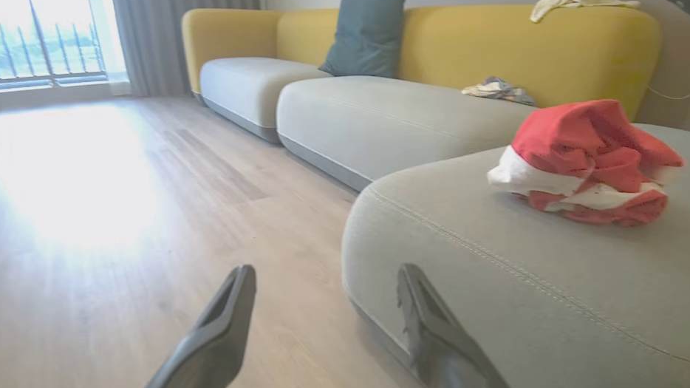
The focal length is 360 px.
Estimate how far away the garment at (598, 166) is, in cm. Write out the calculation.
Physical size ≈ 18.9 cm
Endpoints: (521, 126), (666, 201)
Size in the image = √((666 - 521)² + (201 - 126)²) = 163 px
Depth = focal length · physical size / size in the image = 360 · 18.9 / 163 = 41.7 cm
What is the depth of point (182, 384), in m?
0.07
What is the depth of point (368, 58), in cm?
173.6
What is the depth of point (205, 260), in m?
1.01
